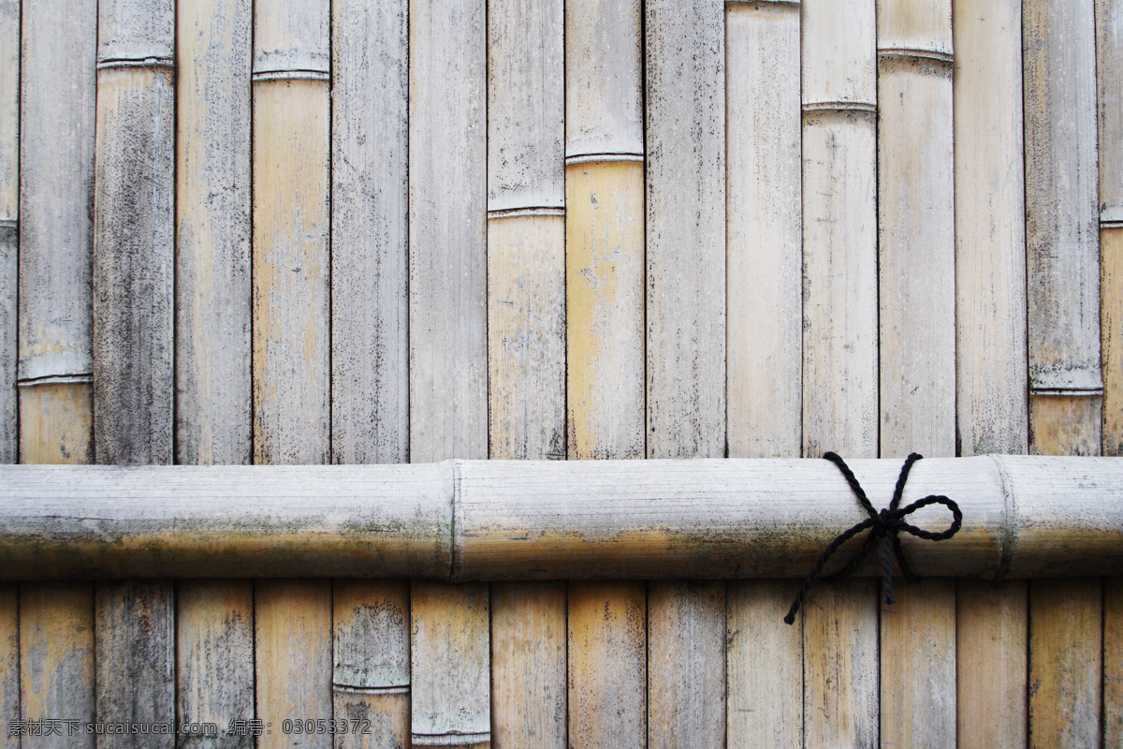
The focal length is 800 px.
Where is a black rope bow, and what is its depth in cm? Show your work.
Position in the image: (881, 529)
Edges: (784, 617), (941, 495)
Size in pixels = √((941 − 784)² + (617 − 495)²) = 199 px
True size ≈ 10.9 cm
Distance = focal length × true size / size in pixels = 800 × 10.9 / 199 = 43.8 cm
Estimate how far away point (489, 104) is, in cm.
47.8
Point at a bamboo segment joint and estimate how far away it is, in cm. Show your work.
Position in the image: (136, 63)
Edges: (97, 64), (174, 62)
Size in pixels = √((174 − 97)² + (64 − 62)²) = 77 px
True size ≈ 4.5 cm
Distance = focal length × true size / size in pixels = 800 × 4.5 / 77 = 46.8 cm
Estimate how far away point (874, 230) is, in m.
0.479
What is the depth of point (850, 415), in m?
0.475
